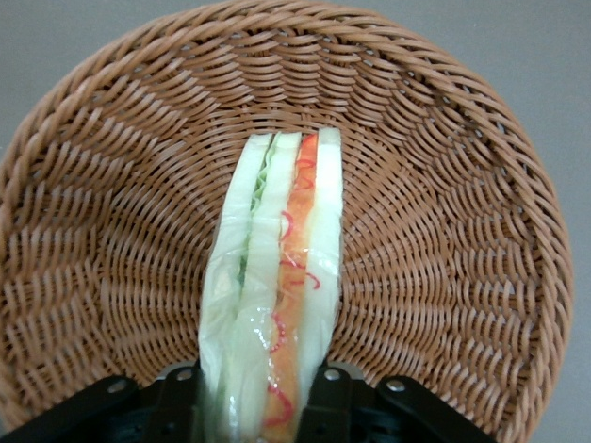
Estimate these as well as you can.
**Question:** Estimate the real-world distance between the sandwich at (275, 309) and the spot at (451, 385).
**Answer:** roughly 14.4 cm

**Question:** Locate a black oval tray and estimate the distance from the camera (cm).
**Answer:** I don't see the black oval tray anywhere in the frame.

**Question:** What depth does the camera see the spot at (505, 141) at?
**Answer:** 16.8 cm, roughly.

